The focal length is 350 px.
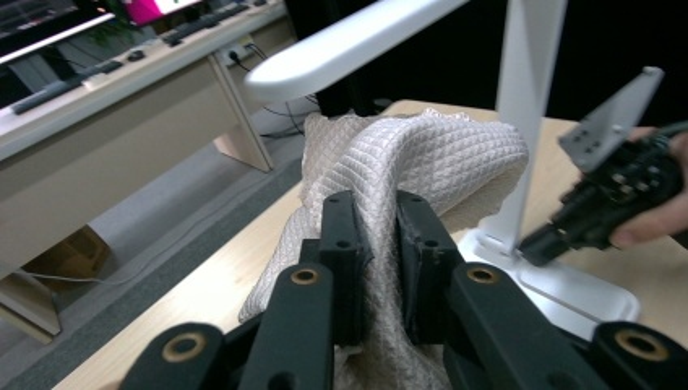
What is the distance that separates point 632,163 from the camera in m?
0.264

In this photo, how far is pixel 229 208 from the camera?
180.6 cm

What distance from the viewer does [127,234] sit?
188.2 centimetres

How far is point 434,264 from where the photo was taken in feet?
0.244

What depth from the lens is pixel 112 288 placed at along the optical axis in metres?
1.574

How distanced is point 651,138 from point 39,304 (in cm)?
194.3

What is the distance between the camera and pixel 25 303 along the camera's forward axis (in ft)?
4.420

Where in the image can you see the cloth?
[422,153]

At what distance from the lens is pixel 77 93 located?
131.6cm

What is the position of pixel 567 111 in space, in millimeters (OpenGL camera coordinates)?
(776, 291, -1214)

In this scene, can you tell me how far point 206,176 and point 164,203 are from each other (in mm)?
285

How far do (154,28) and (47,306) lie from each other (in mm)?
1355

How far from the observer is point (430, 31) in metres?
1.333

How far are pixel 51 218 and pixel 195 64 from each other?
2.703 feet

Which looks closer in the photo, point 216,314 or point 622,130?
point 622,130

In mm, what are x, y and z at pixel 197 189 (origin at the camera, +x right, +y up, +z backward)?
(-855, 35, -2054)

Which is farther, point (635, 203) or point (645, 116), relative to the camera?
point (645, 116)

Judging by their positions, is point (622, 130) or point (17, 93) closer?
point (622, 130)
